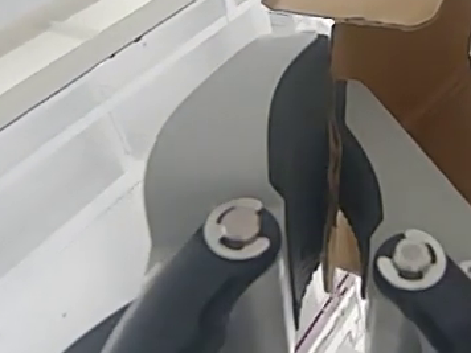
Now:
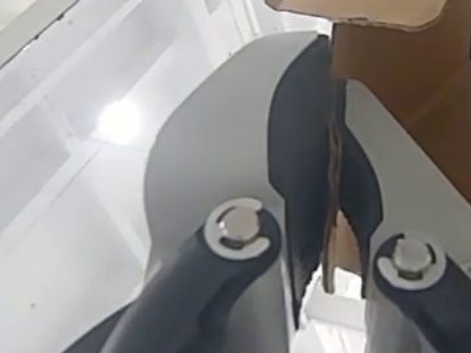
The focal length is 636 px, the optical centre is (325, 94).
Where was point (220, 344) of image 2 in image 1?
on the gripper
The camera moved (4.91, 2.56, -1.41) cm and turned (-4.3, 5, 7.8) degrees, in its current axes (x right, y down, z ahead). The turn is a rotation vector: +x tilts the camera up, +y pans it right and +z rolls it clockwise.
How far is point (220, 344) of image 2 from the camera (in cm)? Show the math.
Same point in image 1: it moves with the camera, so can't triangulate
Estimated depth ≈ 7.8 cm
